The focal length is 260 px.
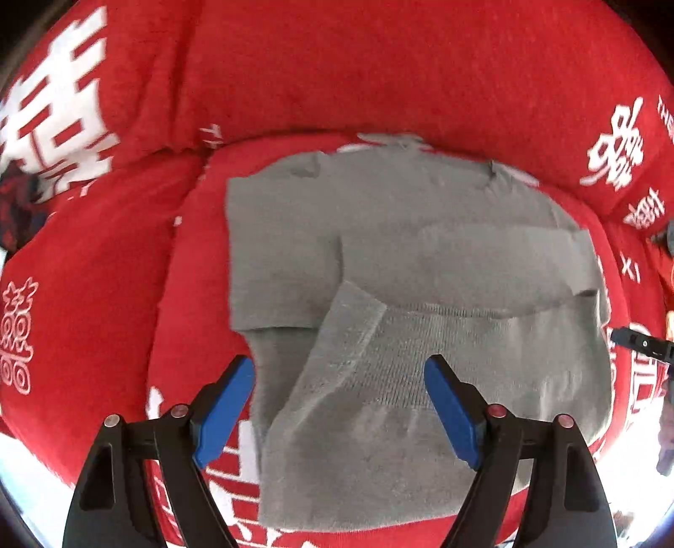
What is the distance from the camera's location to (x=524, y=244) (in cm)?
21.8

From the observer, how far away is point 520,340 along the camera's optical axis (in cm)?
17.2

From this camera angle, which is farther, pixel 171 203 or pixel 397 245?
pixel 171 203

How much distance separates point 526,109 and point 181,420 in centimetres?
36.9

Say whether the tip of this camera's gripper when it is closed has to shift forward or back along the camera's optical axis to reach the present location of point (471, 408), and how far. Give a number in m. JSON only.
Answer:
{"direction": "back", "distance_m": 0.058}

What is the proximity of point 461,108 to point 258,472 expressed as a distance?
38.5 centimetres

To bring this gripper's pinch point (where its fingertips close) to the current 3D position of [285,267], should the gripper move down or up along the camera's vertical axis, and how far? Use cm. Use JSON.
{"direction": "up", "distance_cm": 4.9}

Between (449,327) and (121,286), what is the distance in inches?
12.61

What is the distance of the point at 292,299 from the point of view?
184 mm

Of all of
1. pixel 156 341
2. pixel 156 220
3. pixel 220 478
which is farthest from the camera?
pixel 156 220

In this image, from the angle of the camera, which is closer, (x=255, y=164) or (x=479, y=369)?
(x=479, y=369)

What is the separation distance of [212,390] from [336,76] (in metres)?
0.260

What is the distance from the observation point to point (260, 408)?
0.160m

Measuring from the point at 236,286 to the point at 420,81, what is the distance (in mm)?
247

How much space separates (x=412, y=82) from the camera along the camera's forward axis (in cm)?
18.3

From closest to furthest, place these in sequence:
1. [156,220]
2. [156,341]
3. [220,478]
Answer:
[220,478] < [156,341] < [156,220]

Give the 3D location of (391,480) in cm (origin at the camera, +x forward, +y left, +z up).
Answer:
(13.1, -3.4, -12.4)

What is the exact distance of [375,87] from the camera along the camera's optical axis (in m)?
0.194

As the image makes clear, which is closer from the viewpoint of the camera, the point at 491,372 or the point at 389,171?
the point at 491,372

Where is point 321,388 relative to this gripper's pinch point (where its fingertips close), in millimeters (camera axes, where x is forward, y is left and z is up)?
(27, 10, -29)

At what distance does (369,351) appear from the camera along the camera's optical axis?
0.557 feet

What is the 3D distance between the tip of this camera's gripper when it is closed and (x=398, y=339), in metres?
0.060

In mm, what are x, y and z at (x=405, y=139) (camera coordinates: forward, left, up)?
(280, -84, 184)

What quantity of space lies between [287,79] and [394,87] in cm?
10.3

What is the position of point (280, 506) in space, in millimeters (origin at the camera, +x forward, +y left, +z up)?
(126, 38, -147)

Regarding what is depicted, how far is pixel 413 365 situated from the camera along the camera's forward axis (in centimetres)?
16.5

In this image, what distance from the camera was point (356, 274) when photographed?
19.3 cm
